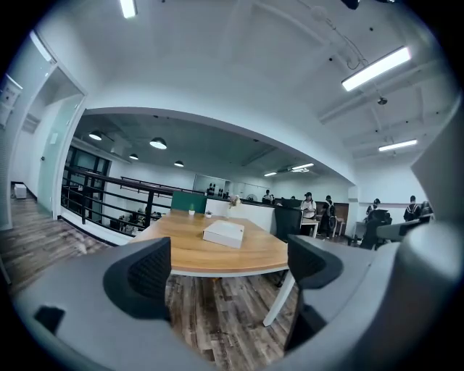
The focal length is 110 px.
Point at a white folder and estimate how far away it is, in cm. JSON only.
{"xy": [225, 232], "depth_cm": 67.4}
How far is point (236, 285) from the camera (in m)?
1.030
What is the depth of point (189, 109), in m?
1.406
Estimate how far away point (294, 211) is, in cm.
163.4
